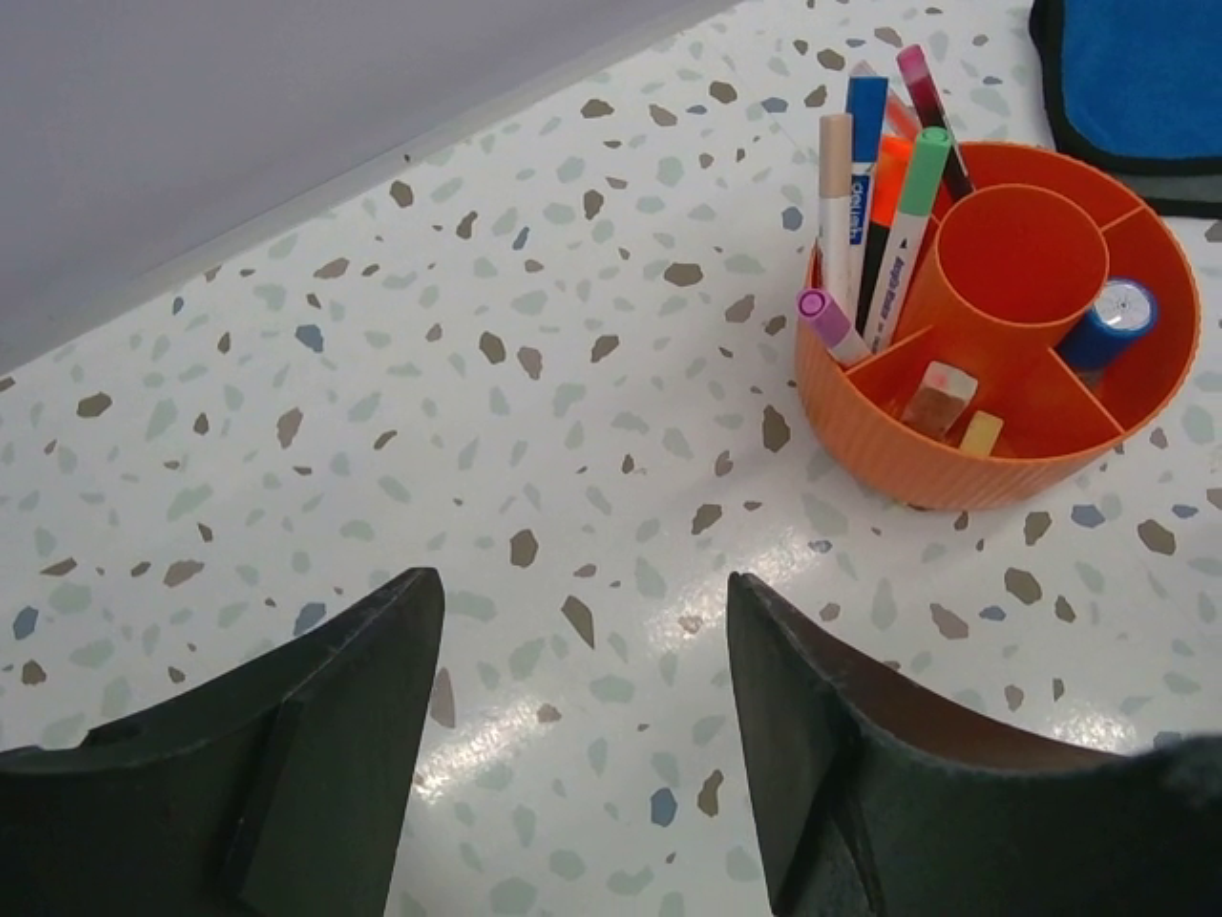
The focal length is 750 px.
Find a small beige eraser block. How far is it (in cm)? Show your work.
Pixel: (944, 392)
Edges: (919, 390), (961, 412)
Size in the image = √((961 − 919)² + (412 − 390)²) = 47 px
Actual size ≈ 2.0 cm
Depth = focal length × actual size ÷ size in the image = 750 × 2.0 ÷ 47 = 31.9 cm
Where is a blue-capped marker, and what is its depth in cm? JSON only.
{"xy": [867, 90], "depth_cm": 28.5}
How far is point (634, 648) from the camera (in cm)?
35.1
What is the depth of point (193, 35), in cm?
36.1
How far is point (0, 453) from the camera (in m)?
0.398
